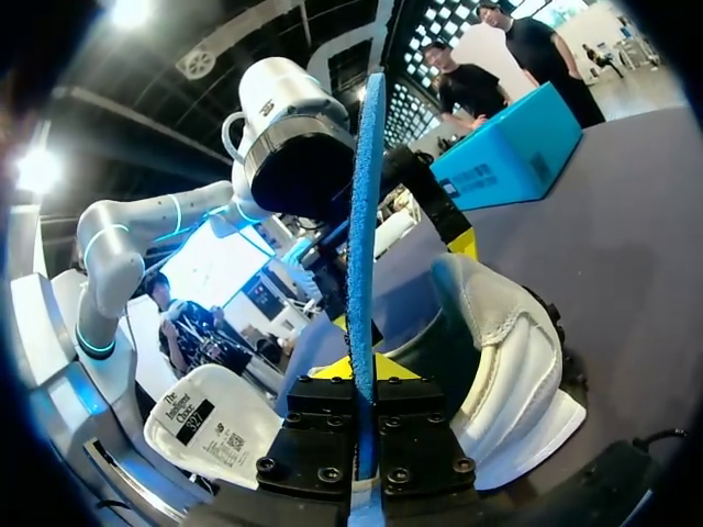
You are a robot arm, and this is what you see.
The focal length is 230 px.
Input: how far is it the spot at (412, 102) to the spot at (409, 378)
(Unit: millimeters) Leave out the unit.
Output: 7507
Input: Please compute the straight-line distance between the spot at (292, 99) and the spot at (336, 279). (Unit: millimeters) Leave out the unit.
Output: 171
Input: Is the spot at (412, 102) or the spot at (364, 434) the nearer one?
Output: spot at (364, 434)
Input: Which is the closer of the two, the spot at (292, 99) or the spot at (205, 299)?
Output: spot at (292, 99)
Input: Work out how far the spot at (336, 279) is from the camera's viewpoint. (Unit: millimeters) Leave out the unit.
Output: 186
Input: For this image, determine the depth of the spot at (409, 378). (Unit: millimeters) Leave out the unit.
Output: 87
